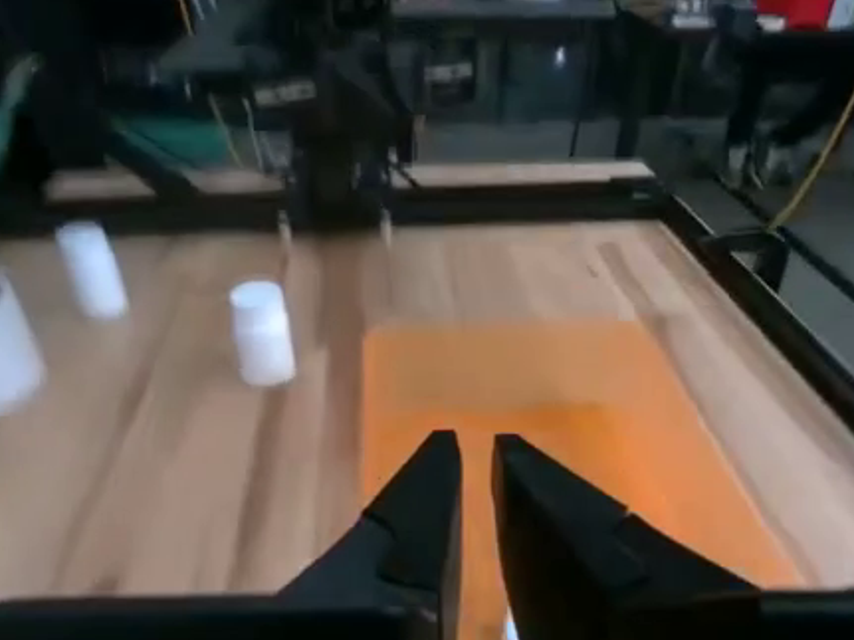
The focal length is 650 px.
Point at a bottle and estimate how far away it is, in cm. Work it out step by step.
Position in the image: (260, 314)
Endpoints: (254, 283), (270, 384)
Span in pixels = √((270 - 254)² + (384 - 283)²) = 102 px
True span ≈ 7.6 cm
Depth = focal length × true span / span in pixels = 650 × 7.6 / 102 = 48.4 cm
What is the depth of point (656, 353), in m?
0.411
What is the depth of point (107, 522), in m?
0.378
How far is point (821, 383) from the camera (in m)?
0.481
